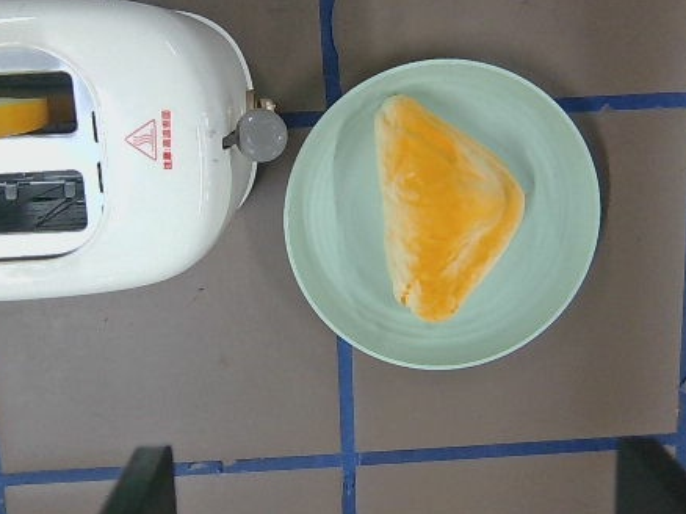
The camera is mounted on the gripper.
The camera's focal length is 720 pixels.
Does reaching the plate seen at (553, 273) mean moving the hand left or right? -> Right.
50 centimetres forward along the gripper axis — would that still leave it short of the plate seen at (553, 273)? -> No.
